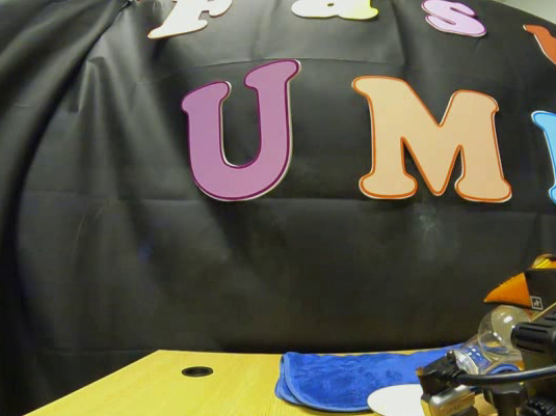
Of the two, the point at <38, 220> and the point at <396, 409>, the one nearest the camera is the point at <396, 409>.
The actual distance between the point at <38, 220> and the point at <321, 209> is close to 0.59m.
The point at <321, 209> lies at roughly 0.62m from the camera.
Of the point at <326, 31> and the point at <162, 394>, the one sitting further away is the point at <326, 31>.
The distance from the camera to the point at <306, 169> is 0.64m.
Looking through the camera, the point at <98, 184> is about 0.67m away.
